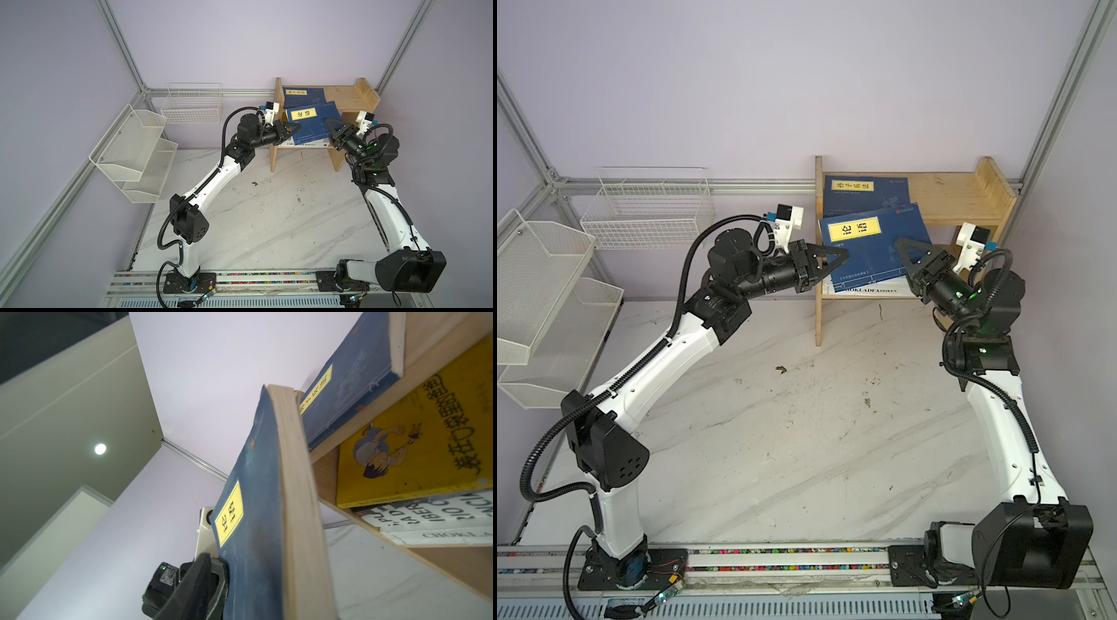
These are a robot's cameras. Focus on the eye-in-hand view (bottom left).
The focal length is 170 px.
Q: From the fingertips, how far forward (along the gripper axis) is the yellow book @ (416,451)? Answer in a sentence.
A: Along the gripper's pointing direction, the yellow book @ (416,451) lies ahead of the fingertips by 11.2 cm.
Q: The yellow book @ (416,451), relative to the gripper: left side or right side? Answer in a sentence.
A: Measured against the claw, the yellow book @ (416,451) lies right.
